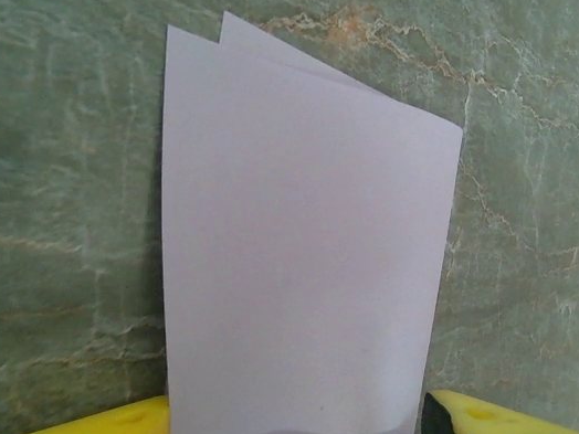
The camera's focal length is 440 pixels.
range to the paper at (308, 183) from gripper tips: 0.056 meters
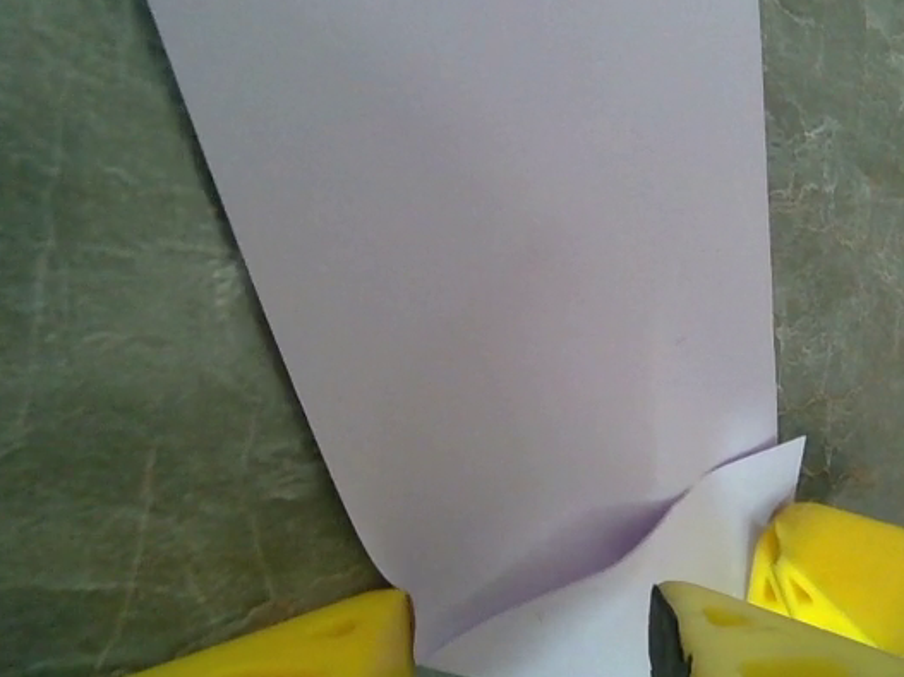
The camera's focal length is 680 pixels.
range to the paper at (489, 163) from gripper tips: 0.063 meters
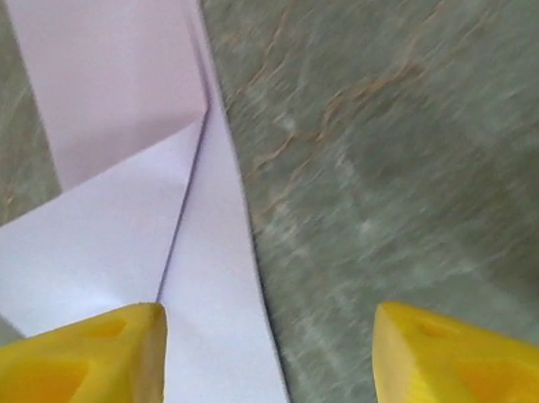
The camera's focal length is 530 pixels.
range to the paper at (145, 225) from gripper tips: 0.089 meters
